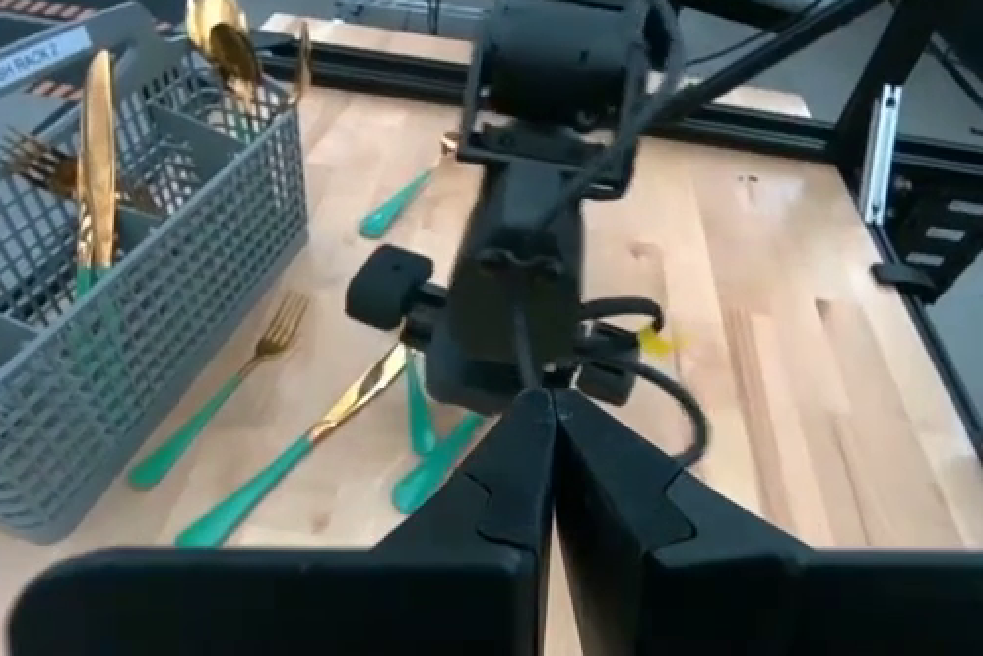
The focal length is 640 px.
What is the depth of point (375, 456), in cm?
42.4
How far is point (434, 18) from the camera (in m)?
2.36
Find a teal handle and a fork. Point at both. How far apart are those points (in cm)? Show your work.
Teal handle: pixel (215, 524), depth ≈ 37.9 cm
Fork: pixel (146, 475), depth ≈ 39.5 cm
Offset in the image plane ≈ 5.7 cm
Depth offset = 39.5 − 37.9 = 1.6 cm
Distance = √(offset in the image plane² + depth offset²) = √(5.7² + 1.6²) = 5.9 cm
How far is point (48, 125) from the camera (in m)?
0.38
